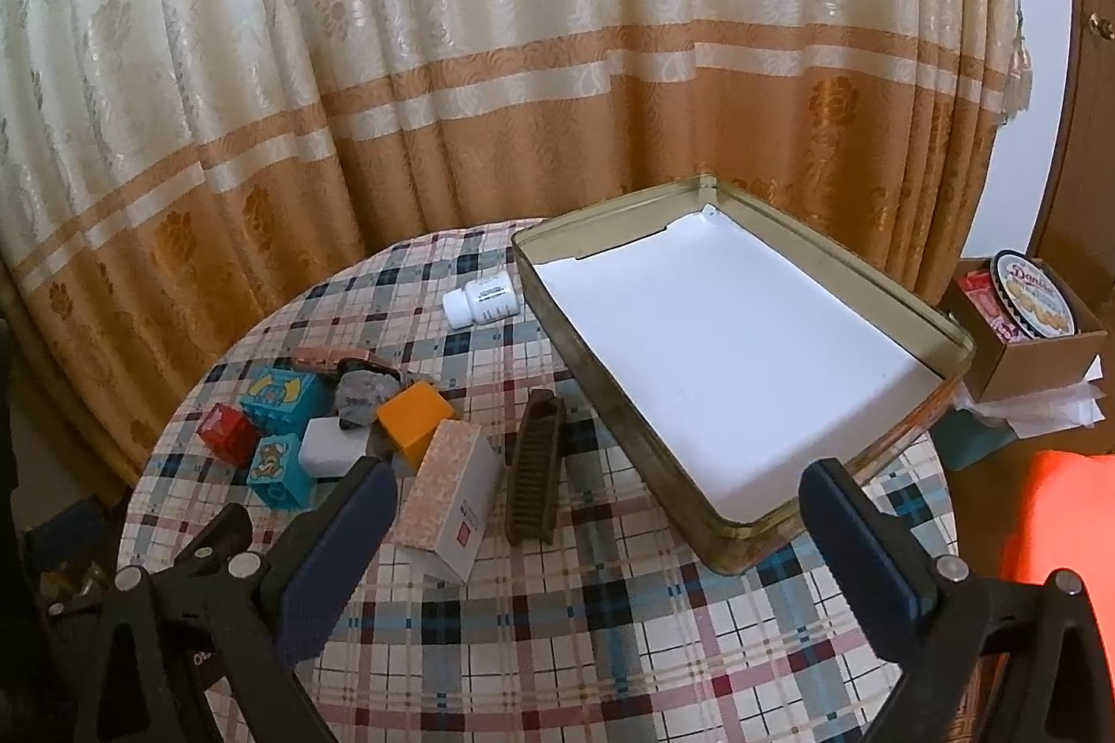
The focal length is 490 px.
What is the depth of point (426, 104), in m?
0.452
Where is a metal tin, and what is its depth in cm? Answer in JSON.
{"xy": [928, 334], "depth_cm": 25.8}
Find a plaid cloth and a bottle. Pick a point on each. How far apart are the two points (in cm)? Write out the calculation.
Plaid cloth: pixel (593, 666), depth ≈ 17.6 cm
Bottle: pixel (488, 299), depth ≈ 35.9 cm
Offset across the image ≈ 18.7 cm
Depth offset = 35.9 − 17.6 = 18.3 cm
Total distance = √(offset across the image² + depth offset²) = √(18.7² + 18.3²) = 26.2 cm
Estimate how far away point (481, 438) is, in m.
0.246
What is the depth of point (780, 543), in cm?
19.9
